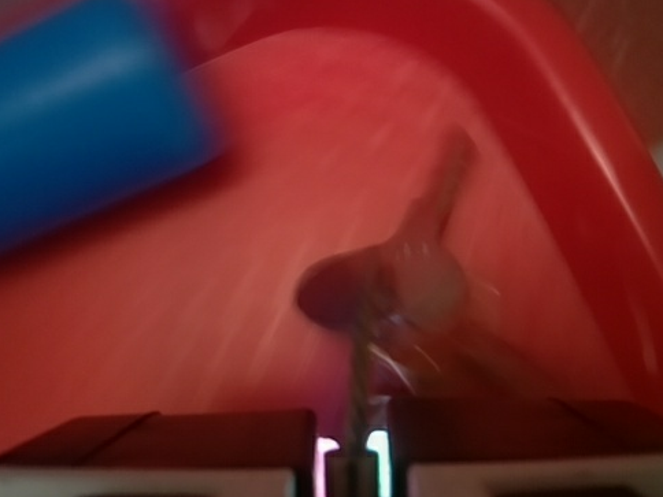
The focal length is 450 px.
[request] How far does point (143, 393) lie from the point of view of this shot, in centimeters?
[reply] around 10.4 cm
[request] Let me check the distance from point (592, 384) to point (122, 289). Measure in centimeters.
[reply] around 11.3 cm
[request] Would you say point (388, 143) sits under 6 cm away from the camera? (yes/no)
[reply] no
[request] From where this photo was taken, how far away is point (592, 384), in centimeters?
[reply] around 9.9 cm
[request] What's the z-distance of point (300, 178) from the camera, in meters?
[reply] around 0.110 m
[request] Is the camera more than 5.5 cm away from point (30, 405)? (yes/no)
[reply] yes
